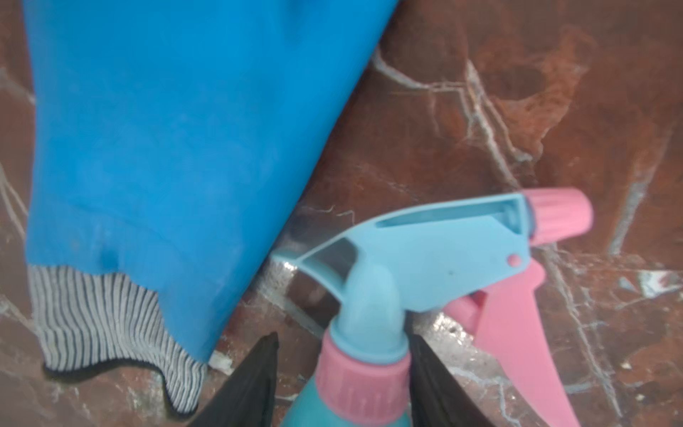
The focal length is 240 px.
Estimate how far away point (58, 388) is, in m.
0.147
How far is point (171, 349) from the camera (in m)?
0.089
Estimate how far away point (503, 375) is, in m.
0.097
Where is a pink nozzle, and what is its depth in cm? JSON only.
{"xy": [563, 209], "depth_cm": 6.6}
